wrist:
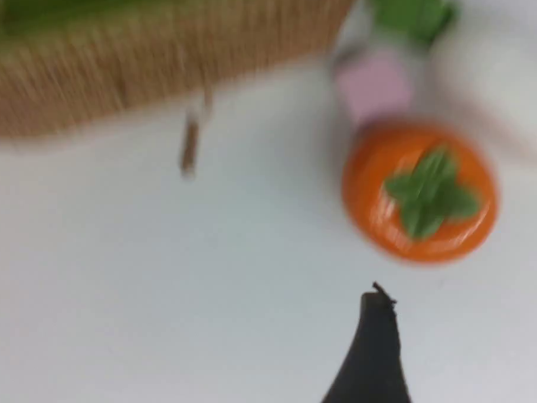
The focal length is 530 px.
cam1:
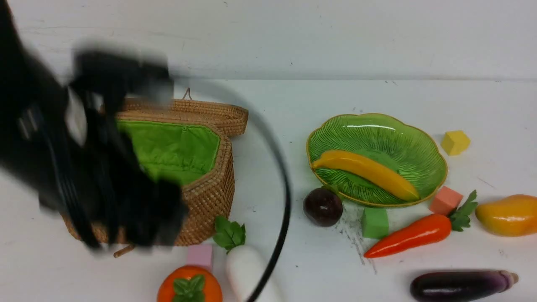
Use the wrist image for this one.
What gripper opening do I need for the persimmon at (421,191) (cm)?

Around 8.0 cm, I'd say.

